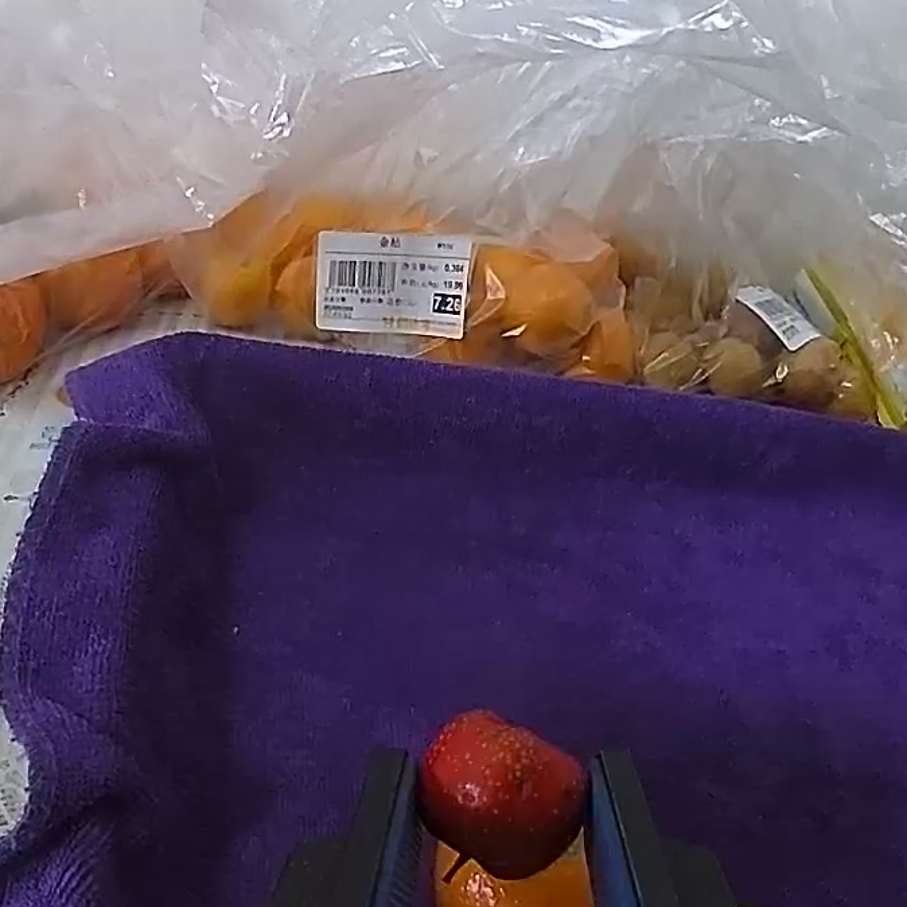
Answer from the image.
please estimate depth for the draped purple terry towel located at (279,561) 8.2 in
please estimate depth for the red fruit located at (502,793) 4.3 in
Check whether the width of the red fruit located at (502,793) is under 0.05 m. yes
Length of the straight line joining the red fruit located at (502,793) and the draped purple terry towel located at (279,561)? 4.7 in
